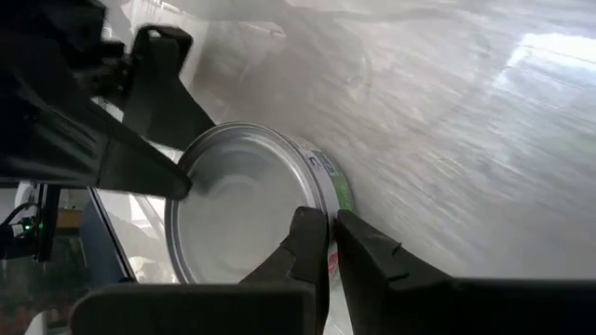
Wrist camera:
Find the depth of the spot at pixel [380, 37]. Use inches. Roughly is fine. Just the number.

4

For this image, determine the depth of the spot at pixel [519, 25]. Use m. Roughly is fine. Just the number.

0.08

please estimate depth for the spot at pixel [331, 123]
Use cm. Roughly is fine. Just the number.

13

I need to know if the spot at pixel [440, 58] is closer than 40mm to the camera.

No.

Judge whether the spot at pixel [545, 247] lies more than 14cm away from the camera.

No.

